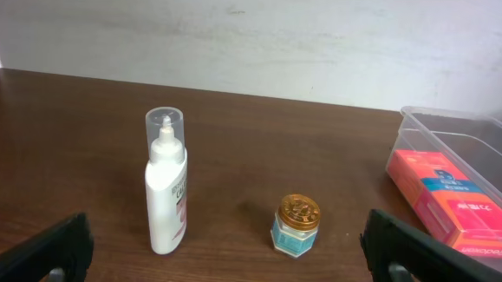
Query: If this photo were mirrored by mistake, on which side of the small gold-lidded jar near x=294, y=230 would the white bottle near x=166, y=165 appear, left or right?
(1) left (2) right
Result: 2
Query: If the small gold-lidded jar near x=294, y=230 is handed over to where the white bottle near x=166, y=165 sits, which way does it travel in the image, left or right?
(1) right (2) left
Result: 2
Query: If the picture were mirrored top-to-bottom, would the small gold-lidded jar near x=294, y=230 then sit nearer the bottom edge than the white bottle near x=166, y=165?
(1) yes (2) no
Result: 2
